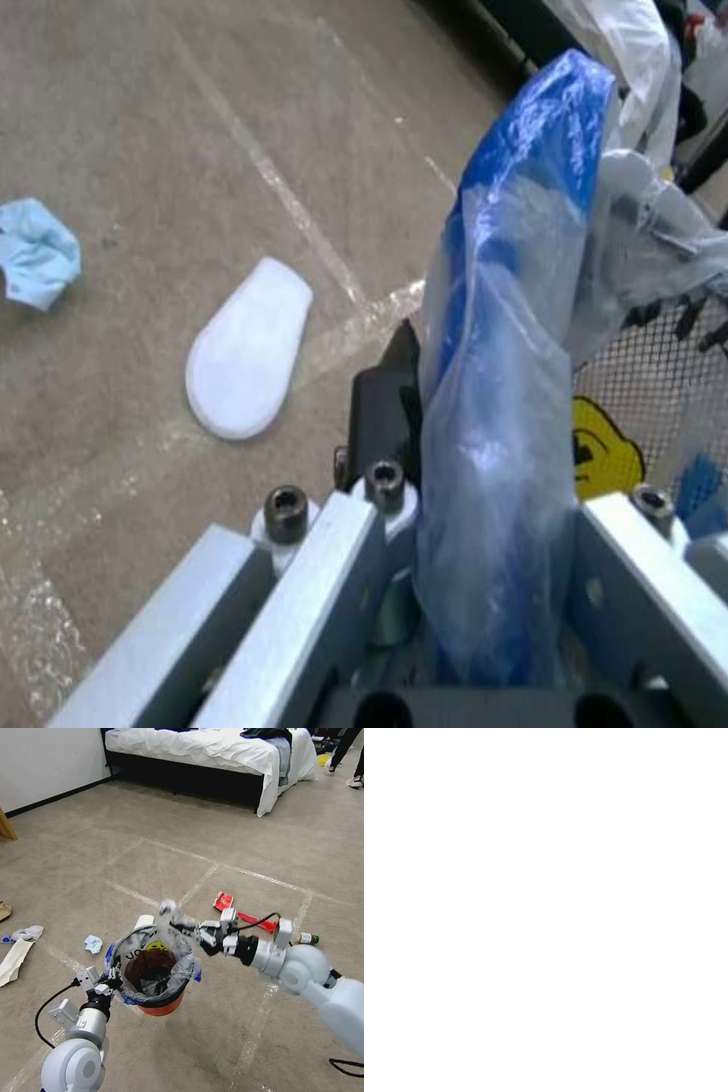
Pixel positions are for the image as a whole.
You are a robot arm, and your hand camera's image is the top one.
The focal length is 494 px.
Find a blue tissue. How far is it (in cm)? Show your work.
Position in the image: (29, 252)
Edges: (3, 277), (58, 218)
Apparent size = sqrt((58 - 3)^2 + (277 - 218)^2) = 81 px
True size ≈ 8.0 cm
Depth = focal length * true size / apparent size = 494 * 8.0 / 81 = 48.8 cm
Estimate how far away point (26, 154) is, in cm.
57.5
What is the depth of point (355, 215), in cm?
93.1
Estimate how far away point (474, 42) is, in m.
2.410
